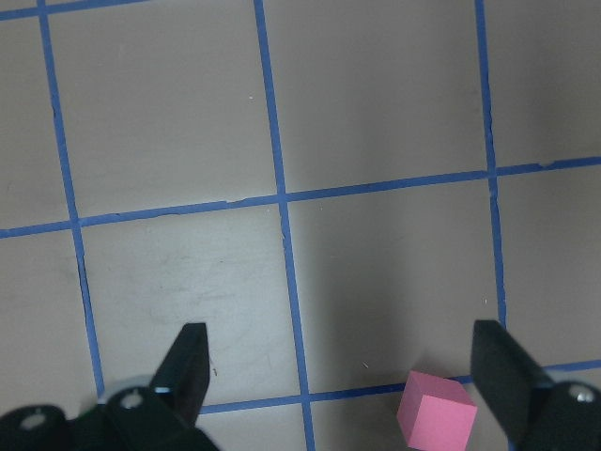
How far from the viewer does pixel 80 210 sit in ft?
1.628

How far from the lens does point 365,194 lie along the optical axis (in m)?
0.496

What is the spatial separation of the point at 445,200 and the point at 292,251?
18.3 cm

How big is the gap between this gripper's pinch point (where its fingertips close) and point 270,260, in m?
0.347

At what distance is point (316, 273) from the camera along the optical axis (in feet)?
1.652

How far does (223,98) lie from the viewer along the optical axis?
48.7cm

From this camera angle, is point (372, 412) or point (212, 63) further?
point (372, 412)

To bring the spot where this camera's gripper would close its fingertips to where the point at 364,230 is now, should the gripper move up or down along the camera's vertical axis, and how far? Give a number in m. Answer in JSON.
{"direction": "up", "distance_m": 0.031}

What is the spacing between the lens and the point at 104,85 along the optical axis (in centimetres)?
48.5

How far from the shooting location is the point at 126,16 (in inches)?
18.85

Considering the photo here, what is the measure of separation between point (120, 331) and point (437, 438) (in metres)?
0.368

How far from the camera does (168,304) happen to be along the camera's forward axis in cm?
50.6

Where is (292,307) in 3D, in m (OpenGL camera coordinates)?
(-0.018, -0.096, -0.506)

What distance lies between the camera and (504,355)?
0.119 m

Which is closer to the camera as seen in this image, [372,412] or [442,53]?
[442,53]

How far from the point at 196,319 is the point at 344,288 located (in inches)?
6.85

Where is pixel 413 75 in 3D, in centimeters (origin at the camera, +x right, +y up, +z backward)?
(11.6, 16.4, -48.5)

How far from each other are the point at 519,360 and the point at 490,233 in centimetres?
41.4

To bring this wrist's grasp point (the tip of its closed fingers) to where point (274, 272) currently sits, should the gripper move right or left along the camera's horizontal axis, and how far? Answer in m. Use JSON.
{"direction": "left", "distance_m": 0.050}

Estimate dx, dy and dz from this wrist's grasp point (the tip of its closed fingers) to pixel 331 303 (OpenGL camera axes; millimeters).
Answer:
(16, -52, -347)

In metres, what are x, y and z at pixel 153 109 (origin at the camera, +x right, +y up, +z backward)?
(-0.172, 0.127, -0.487)

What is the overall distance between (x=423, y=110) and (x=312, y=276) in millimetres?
224

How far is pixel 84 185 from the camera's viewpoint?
49.4 cm

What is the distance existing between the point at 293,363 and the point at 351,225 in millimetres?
174
